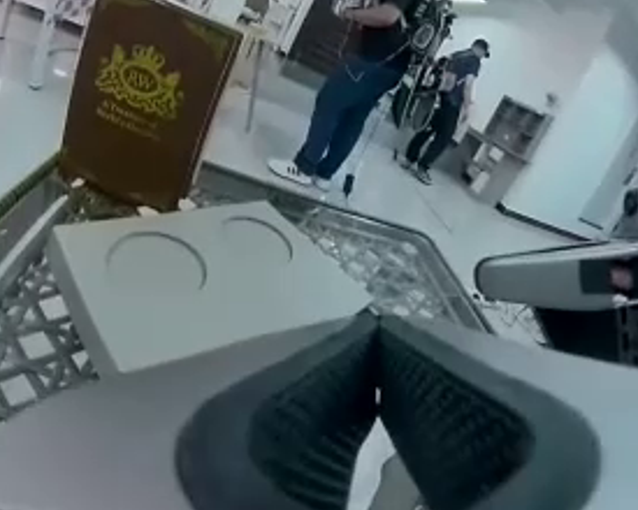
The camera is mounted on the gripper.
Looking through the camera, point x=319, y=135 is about 6.7 ft away.
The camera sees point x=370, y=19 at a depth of 4.9 ft.
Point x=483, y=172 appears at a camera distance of 12.4 ft.
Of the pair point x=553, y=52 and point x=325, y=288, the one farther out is point x=553, y=52.
